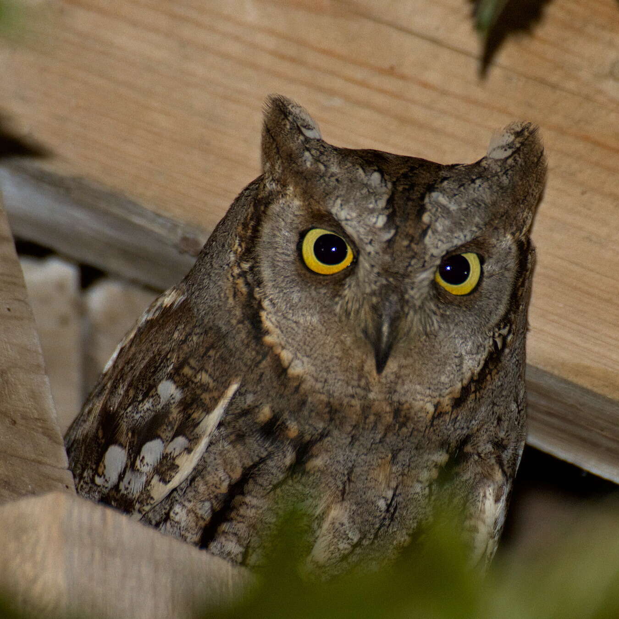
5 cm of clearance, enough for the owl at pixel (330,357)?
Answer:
No.
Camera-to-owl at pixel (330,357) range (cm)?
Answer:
27.5 cm.
